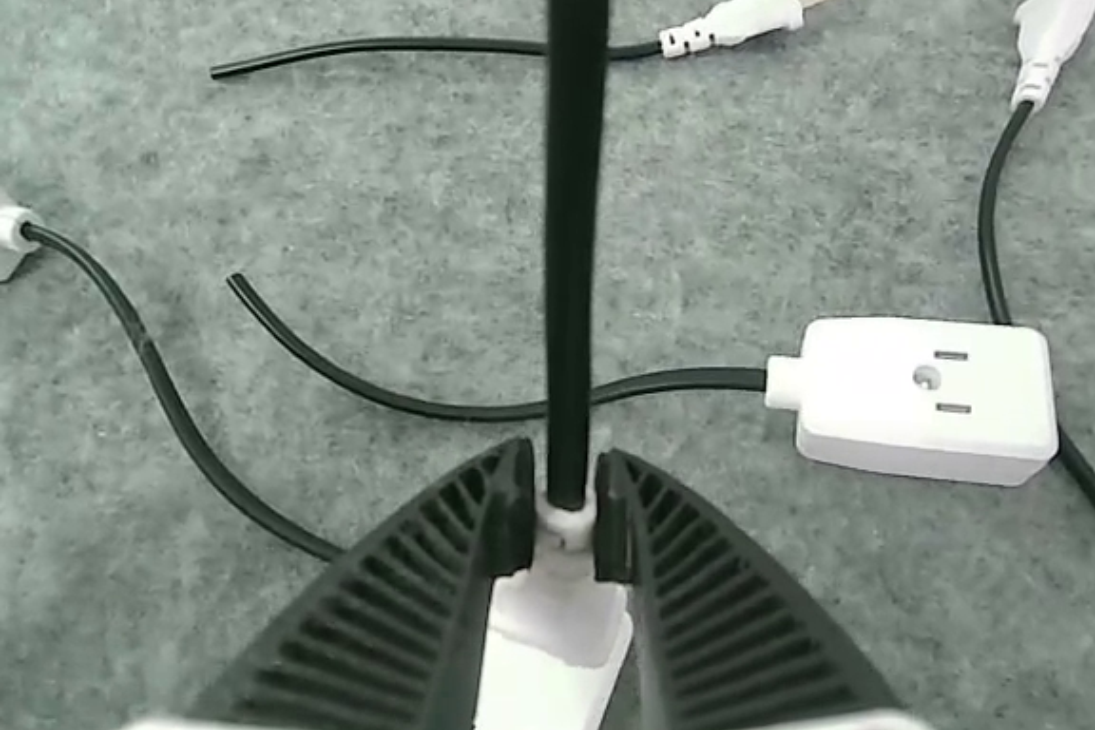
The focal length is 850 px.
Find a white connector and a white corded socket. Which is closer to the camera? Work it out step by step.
White connector: at (774, 4), depth: about 24.5 cm
White corded socket: at (943, 400), depth: about 17.6 cm
Compare the depths: 17.6 < 24.5
Closer: white corded socket
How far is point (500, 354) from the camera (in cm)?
20.4
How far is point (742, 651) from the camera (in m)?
0.089
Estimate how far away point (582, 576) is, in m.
0.127
